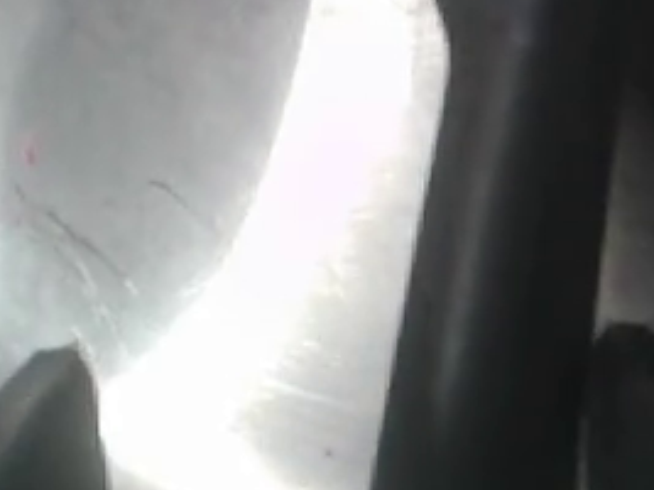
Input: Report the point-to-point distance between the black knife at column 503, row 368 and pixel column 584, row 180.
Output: 16mm
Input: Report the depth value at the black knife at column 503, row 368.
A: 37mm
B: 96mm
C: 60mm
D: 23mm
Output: B: 96mm
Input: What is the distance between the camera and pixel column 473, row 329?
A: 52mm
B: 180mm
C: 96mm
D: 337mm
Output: C: 96mm
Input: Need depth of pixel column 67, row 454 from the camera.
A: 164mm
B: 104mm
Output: B: 104mm
